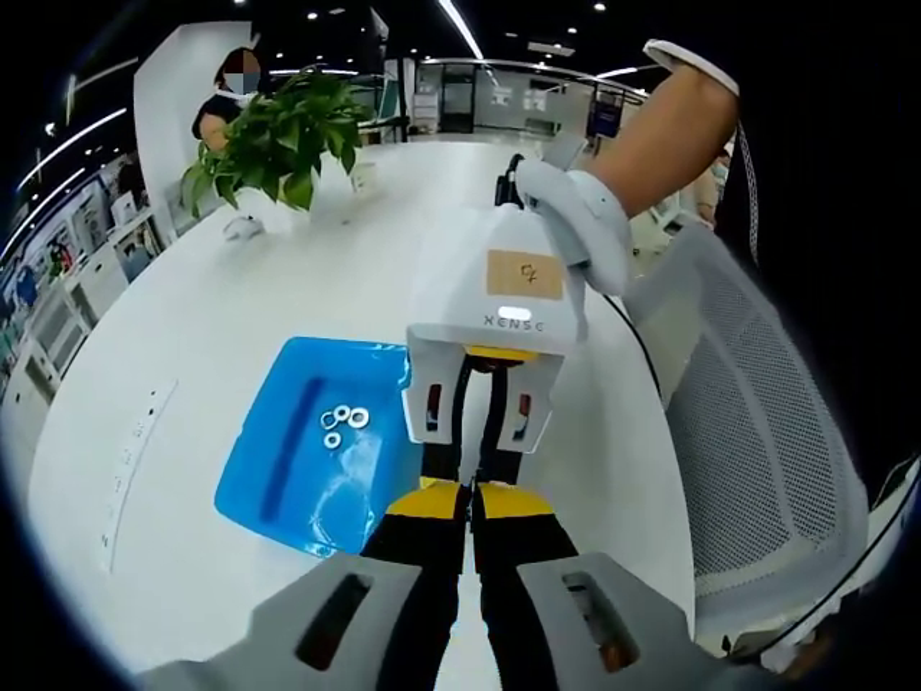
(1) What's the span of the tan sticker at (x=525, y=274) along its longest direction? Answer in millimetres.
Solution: 25 millimetres
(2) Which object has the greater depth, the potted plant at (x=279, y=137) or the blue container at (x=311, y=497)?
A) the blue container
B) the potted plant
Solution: B) the potted plant
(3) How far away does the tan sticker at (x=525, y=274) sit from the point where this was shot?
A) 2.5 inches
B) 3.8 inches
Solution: B) 3.8 inches
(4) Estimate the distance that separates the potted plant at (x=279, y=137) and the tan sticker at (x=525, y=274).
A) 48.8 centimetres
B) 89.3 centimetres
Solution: A) 48.8 centimetres
